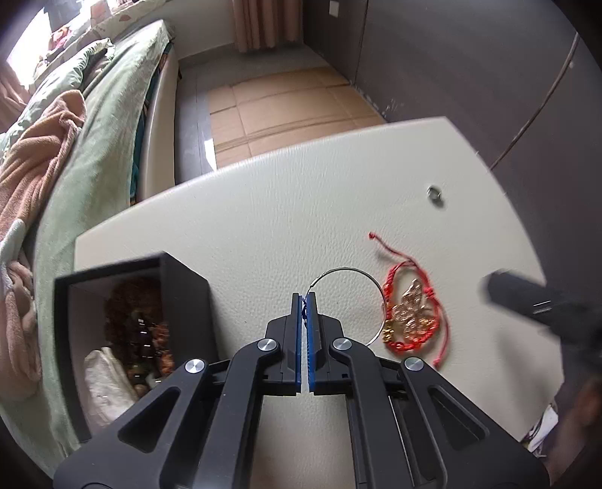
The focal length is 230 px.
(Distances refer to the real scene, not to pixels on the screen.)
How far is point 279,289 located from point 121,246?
0.473 ft

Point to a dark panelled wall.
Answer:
[470, 56]

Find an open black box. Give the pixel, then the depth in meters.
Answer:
(176, 296), 0.097 meters

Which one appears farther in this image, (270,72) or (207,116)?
(270,72)

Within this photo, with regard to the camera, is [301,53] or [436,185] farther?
[301,53]

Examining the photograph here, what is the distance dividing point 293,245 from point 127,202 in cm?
32.5

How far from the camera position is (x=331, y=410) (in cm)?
11.7

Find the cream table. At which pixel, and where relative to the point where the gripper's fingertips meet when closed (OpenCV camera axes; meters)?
(263, 210), offset (-0.027, -0.057, 0.037)

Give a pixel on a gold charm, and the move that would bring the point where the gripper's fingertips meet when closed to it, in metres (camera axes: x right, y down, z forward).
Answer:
(412, 312), offset (0.074, 0.012, 0.005)

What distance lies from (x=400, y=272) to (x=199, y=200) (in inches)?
6.35

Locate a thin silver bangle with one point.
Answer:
(353, 270)

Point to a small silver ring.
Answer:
[435, 195]

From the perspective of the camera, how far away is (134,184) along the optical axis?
1.159 feet

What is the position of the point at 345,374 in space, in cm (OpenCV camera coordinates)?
(1.5, 4.4, 6.7)

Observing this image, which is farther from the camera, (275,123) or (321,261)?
(275,123)

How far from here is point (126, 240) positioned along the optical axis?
158 millimetres

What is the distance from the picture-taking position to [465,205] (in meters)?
0.168

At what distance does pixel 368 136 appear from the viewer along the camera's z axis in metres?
0.195

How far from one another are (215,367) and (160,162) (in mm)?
606

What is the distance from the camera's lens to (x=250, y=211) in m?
0.167

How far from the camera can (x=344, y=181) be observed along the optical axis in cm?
17.6

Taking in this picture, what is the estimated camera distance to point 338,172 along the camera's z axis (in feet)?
0.588

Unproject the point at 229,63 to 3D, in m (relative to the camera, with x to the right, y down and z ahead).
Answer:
(-0.441, -1.099, 1.060)
